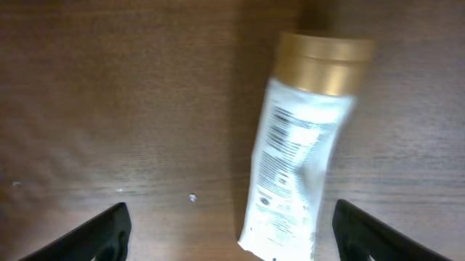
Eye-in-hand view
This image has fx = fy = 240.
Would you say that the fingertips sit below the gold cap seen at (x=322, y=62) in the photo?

yes

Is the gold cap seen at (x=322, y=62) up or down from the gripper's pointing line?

up

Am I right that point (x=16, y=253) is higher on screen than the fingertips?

no

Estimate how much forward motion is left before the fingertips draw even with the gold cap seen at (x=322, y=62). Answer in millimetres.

51 millimetres

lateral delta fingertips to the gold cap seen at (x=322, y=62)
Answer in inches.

right: 1.8 inches

